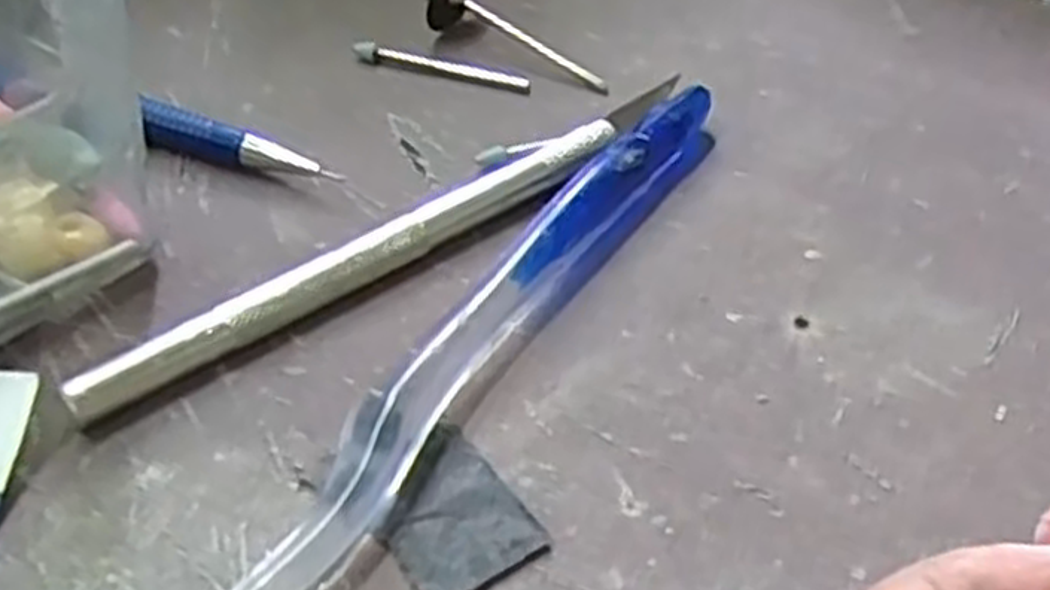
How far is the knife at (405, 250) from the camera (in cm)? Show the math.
Edges: (61, 401), (665, 99)
Physical span across the view: about 12.5 cm
Apparent span = sqrt((665 - 61)^2 + (401 - 99)^2) = 675 px
Focal length: about 1110 px
Distance = focal length * physical span / apparent span = 1110 * 12.5 / 675 = 20.6 cm
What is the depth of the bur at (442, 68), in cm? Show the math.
Edges: (354, 50), (530, 89)
Physical span across the view: about 4.1 cm
Apparent span = sqrt((530 - 354)^2 + (89 - 50)^2) = 180 px
Distance = focal length * physical span / apparent span = 1110 * 4.1 / 180 = 25.3 cm
